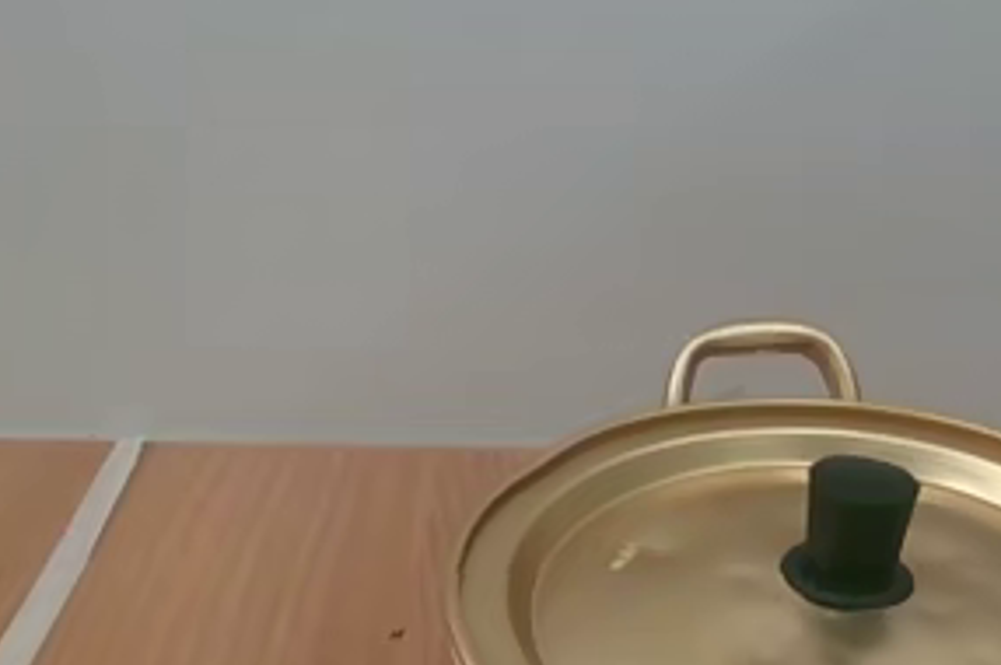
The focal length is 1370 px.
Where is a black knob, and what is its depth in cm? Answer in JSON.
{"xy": [848, 568], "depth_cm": 27.5}
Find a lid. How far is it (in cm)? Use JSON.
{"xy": [810, 631], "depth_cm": 26.9}
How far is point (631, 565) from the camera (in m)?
0.30
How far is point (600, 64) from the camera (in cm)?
42.5
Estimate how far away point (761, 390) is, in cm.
48.5
